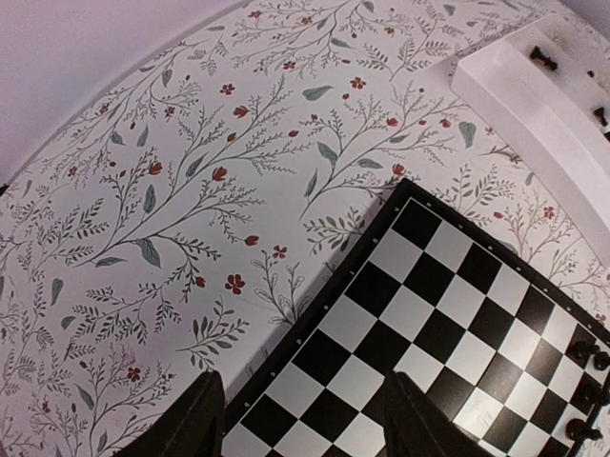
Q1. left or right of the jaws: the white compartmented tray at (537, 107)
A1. Should be right.

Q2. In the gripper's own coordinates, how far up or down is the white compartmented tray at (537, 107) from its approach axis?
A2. Go 84 millimetres up.

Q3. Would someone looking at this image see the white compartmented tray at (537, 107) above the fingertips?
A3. Yes.

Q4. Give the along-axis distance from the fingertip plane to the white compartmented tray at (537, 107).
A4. 258 millimetres or so.

